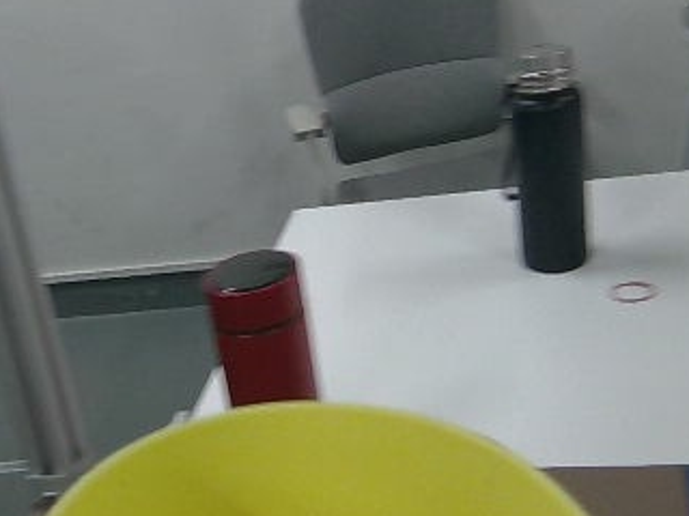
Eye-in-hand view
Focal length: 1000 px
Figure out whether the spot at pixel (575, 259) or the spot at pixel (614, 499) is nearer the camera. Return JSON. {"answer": "spot at pixel (614, 499)"}
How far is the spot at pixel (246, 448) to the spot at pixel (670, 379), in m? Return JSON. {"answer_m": 0.720}
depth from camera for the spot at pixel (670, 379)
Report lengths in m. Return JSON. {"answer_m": 0.822}
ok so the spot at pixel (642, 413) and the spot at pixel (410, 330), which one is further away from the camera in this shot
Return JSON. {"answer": "spot at pixel (410, 330)"}
